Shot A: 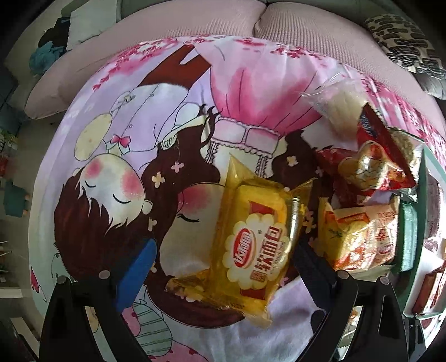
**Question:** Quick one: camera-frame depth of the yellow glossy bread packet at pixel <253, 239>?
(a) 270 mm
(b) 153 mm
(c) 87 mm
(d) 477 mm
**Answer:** (c) 87 mm

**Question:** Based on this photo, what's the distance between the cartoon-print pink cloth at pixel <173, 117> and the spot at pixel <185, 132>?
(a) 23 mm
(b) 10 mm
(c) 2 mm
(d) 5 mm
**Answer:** (a) 23 mm

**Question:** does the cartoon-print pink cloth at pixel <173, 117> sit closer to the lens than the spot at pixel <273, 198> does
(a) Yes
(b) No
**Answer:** (b) No

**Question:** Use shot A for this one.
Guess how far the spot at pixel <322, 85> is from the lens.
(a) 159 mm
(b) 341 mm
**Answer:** (a) 159 mm

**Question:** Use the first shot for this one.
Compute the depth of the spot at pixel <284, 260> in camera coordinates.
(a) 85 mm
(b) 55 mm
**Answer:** (a) 85 mm

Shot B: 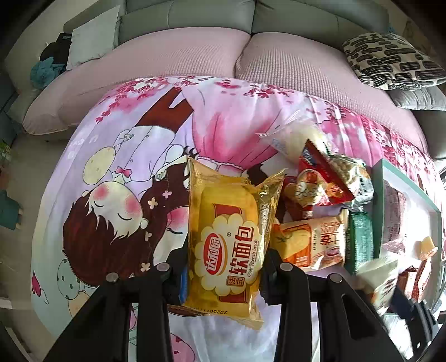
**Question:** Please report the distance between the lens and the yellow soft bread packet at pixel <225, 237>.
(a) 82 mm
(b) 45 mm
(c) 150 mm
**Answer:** (a) 82 mm

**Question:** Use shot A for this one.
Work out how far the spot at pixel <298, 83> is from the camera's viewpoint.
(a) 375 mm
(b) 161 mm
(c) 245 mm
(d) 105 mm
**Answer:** (b) 161 mm

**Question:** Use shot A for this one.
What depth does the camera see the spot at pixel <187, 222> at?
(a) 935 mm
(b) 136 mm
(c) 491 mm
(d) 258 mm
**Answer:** (b) 136 mm

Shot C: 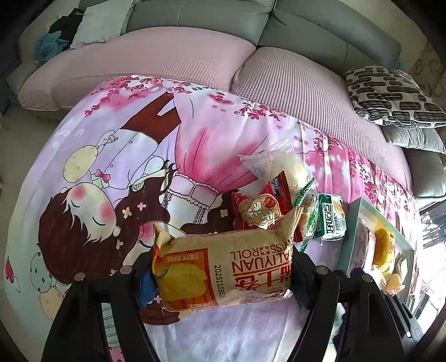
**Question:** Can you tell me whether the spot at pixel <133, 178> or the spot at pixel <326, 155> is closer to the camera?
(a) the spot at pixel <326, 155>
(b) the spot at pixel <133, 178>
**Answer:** (b) the spot at pixel <133, 178>

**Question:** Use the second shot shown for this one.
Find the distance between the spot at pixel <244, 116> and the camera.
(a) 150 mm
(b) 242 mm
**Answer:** (b) 242 mm

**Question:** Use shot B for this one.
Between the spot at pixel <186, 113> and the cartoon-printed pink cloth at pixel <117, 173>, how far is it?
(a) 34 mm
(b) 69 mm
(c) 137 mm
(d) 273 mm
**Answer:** (c) 137 mm

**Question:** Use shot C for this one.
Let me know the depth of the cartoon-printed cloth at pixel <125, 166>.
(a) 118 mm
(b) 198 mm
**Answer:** (b) 198 mm

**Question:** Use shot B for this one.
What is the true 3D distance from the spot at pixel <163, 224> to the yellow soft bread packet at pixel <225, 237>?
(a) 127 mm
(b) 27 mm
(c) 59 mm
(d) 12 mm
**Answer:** (a) 127 mm

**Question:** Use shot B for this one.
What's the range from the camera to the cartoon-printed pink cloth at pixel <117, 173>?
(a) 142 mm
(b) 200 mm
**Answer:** (b) 200 mm

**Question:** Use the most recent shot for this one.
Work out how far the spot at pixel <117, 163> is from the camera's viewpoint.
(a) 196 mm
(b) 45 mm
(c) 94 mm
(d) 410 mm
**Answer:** (a) 196 mm

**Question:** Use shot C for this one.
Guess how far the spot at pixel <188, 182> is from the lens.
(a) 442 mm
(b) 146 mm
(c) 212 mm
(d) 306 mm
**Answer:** (c) 212 mm

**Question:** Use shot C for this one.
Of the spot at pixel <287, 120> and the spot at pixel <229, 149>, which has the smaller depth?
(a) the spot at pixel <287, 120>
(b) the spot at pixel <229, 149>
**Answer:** (b) the spot at pixel <229, 149>

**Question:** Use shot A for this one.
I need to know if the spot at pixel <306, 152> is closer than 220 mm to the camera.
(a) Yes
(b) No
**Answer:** (a) Yes

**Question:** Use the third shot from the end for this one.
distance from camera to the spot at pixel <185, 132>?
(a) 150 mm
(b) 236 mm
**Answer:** (a) 150 mm

